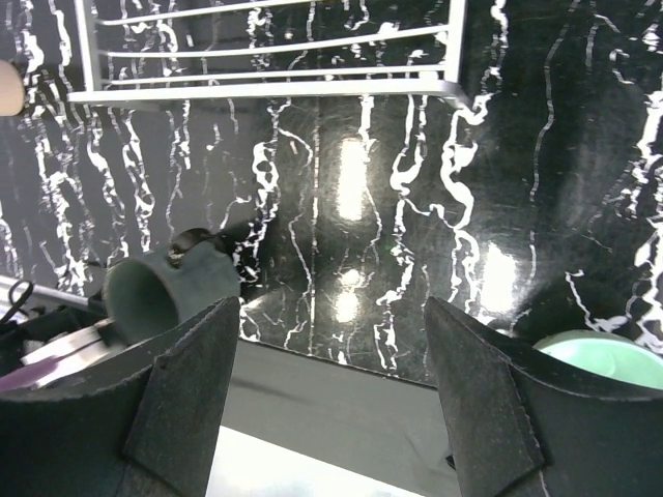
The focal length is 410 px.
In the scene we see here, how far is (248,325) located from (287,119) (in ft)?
0.69

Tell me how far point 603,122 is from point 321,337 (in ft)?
0.93

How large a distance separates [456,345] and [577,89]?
0.24m

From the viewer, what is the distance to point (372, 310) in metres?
0.36

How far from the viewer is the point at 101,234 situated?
479 mm

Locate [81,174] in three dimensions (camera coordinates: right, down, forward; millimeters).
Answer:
(-295, -91, 467)

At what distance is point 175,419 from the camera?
0.09 meters

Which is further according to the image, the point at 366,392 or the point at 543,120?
the point at 366,392

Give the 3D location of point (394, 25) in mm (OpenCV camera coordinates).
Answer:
(43, -168, 296)

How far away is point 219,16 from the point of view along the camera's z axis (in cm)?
34.9

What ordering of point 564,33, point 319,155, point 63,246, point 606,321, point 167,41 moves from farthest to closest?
point 63,246 > point 167,41 > point 319,155 > point 606,321 > point 564,33

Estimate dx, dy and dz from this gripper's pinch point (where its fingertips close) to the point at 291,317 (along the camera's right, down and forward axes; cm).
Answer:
(-4.2, 4.4, 25.1)

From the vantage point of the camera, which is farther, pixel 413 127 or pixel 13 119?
pixel 13 119

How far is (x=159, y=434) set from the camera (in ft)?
0.27

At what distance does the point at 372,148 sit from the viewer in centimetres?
32.6

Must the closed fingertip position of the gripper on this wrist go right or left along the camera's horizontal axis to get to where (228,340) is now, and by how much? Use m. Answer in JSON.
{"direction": "left", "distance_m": 0.034}

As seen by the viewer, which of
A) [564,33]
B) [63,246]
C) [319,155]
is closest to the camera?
[564,33]

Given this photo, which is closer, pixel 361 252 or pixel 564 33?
pixel 564 33

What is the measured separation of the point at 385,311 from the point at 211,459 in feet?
0.83

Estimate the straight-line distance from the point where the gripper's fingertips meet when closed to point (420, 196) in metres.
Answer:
0.20

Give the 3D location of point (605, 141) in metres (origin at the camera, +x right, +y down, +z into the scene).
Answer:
(0.178, -0.074, 0.264)

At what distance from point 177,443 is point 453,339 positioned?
0.07 metres

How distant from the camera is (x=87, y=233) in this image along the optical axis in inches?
19.20

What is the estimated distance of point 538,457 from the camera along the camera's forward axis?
0.218 ft

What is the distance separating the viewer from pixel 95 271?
0.50m

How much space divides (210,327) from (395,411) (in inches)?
12.01

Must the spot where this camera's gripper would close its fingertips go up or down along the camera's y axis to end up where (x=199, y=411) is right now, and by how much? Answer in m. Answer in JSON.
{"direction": "down", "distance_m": 0.022}
